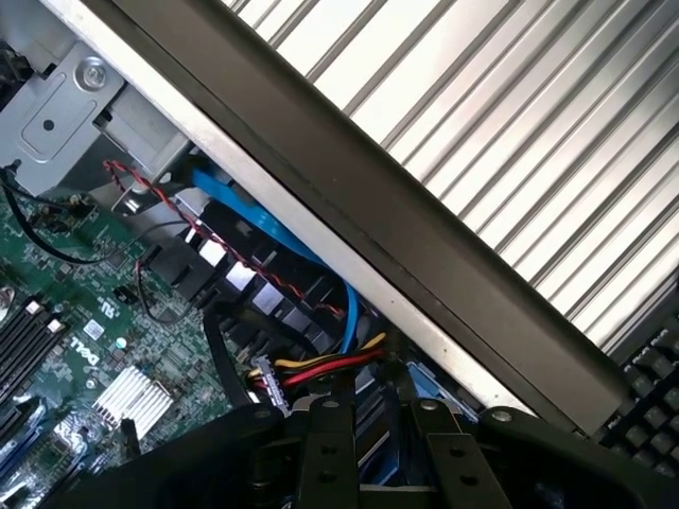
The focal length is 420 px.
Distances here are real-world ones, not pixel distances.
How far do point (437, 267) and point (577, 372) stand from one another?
0.07 metres

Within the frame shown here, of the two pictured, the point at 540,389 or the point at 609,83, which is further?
the point at 609,83

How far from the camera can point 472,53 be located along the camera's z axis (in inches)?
13.00

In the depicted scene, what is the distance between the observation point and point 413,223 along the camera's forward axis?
0.16 meters

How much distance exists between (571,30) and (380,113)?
0.17 m

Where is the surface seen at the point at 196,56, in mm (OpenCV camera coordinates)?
(-54, -77, 158)

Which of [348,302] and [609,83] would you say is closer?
[348,302]

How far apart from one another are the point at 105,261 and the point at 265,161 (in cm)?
22.1

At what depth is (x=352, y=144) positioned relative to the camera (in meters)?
0.16

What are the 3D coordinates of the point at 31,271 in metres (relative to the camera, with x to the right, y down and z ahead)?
(-0.238, 0.010, 0.319)

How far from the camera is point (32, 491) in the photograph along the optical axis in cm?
32.9

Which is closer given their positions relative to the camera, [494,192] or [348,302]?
[348,302]

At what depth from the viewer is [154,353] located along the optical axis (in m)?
0.32

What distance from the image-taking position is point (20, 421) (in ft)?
1.06

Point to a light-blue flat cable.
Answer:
(265, 227)

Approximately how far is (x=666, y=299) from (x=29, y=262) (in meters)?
0.50

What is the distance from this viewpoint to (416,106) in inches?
13.06

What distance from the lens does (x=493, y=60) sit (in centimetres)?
33.1
